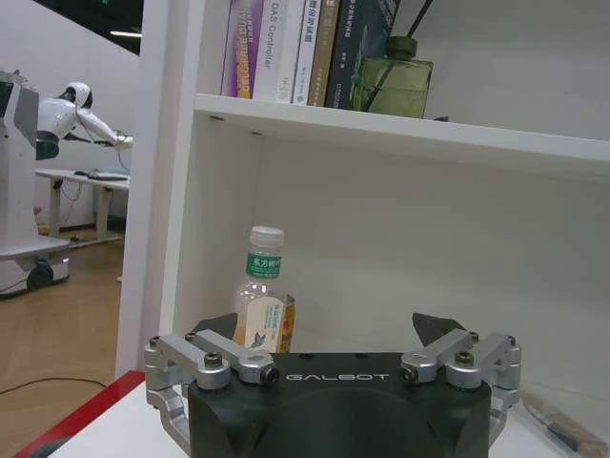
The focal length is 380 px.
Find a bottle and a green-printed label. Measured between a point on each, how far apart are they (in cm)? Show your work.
Bottle: at (393, 86), depth ≈ 47.7 cm
Green-printed label: at (261, 266), depth ≈ 44.4 cm
Gap in the image plane ≈ 27.9 cm
Depth gap = 47.7 - 44.4 = 3.3 cm
Total distance = √(gap in the image plane² + depth gap²) = √(27.9² + 3.3²) = 28.1 cm
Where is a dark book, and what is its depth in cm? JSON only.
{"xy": [365, 19], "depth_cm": 44.6}
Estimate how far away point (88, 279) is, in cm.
279.4
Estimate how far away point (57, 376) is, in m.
1.641
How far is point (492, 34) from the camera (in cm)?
55.5
